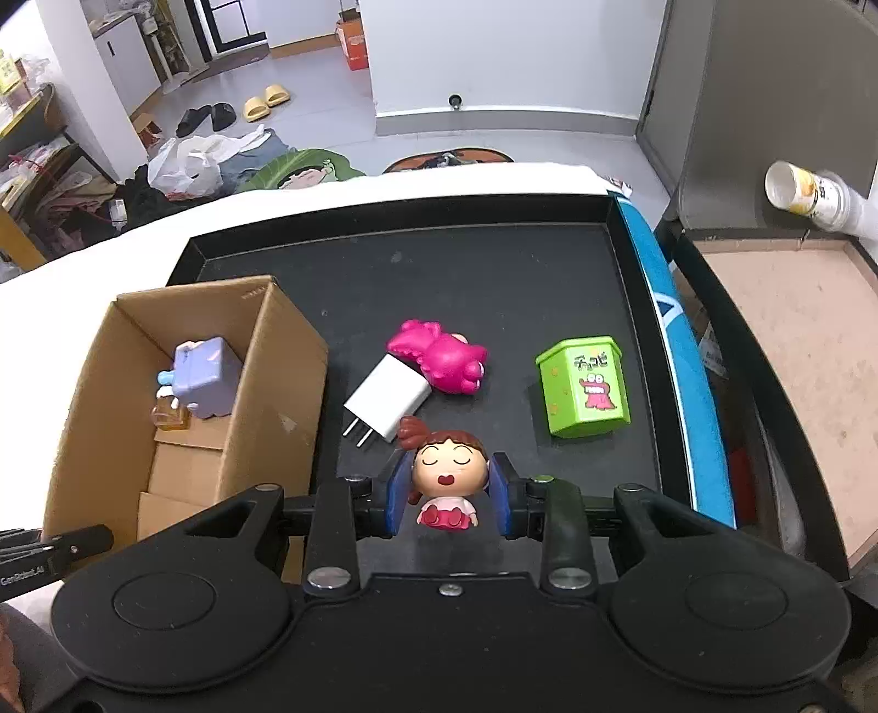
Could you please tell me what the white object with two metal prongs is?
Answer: A power adapter plug
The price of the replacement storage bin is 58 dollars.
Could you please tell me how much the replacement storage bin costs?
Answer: The replacement storage bin costs 58 dollars.
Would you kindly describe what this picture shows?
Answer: A black gripper is at a doll-like figurine over a black tray holding a white charger, a magenta toy and a green container, with a cardboard box to the left and a room with slippers on the floor behind.
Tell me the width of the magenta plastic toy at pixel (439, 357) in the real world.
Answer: 0.034 m
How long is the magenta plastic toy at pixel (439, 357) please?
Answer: 0.066 m
